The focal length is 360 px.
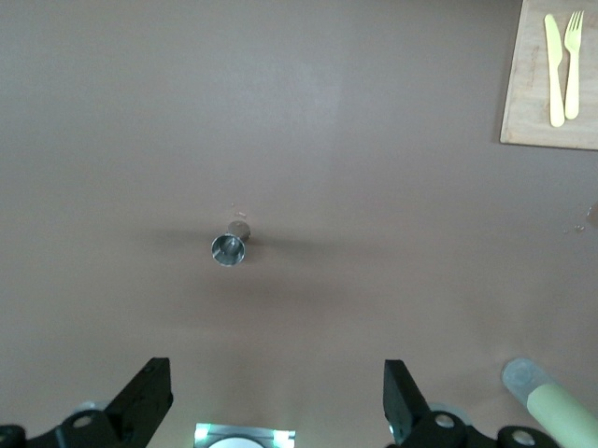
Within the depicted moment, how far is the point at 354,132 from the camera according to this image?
0.603 meters

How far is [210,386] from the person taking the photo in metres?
0.693

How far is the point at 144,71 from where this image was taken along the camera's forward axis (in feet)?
1.867

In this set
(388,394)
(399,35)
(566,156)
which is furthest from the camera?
(566,156)

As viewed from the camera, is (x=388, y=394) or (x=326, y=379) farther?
(x=326, y=379)

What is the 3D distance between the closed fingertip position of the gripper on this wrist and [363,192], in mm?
491

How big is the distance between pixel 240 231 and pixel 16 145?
391 millimetres

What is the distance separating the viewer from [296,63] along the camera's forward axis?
57.6 cm

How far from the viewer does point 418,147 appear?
613 millimetres

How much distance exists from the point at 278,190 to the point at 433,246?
0.294m

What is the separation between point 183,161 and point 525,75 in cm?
57.7

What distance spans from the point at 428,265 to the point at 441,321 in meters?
0.117

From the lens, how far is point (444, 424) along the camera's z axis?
10.1 cm

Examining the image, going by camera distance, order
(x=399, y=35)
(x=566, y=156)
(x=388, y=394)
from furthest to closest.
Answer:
(x=566, y=156)
(x=399, y=35)
(x=388, y=394)

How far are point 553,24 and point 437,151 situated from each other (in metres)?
0.254

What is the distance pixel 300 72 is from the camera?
579 mm

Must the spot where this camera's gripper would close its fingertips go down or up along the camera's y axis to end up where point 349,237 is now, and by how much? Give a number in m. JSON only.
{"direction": "up", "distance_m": 0.045}

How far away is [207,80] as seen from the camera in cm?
57.6

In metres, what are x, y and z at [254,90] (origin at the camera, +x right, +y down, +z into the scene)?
(-0.077, -0.223, 0.582)

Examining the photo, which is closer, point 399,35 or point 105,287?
point 399,35

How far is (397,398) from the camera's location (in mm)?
126

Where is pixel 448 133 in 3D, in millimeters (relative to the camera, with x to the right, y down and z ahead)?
(248, -161, 610)

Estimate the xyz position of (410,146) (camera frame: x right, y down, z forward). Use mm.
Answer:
(184, -139, 612)

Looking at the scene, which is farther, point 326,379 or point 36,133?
point 326,379

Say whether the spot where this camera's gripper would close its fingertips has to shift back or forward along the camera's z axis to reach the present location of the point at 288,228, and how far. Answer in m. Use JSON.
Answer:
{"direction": "forward", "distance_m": 0.469}

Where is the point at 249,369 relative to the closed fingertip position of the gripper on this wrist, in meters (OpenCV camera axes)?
(-0.089, 0.207, 0.524)

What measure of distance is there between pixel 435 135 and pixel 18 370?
86.6 cm
